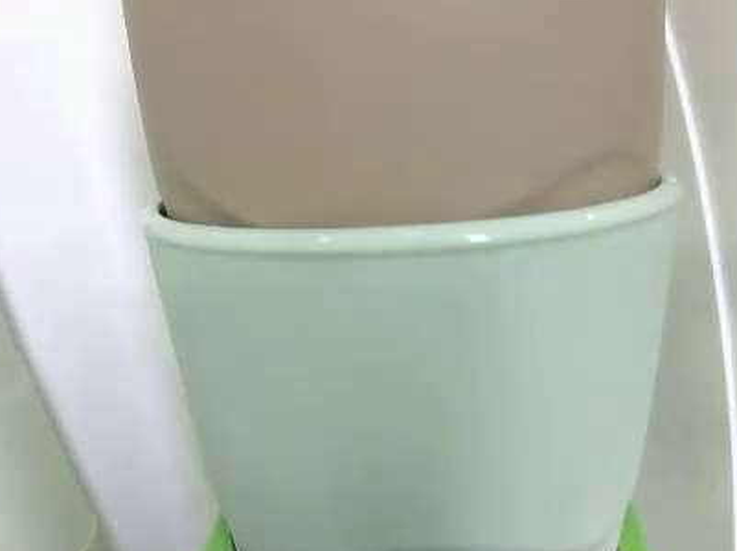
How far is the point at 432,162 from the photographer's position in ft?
0.205

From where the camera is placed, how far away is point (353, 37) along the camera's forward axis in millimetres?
58

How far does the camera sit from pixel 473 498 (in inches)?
2.95

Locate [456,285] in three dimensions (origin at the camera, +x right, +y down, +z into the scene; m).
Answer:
(0.009, 0.001, 0.063)

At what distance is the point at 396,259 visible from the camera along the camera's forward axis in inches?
2.46

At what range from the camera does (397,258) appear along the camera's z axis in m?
0.062

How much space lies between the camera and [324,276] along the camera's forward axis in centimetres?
6.4

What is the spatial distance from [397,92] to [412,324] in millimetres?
23

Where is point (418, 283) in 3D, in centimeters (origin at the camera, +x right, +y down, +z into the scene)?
(0.5, 0.1, 6.3)

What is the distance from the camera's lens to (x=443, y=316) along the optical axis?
6.5cm

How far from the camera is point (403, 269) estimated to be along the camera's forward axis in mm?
63

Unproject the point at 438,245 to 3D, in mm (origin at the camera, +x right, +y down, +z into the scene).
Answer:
(7, -3, 62)

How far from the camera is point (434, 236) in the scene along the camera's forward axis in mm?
61
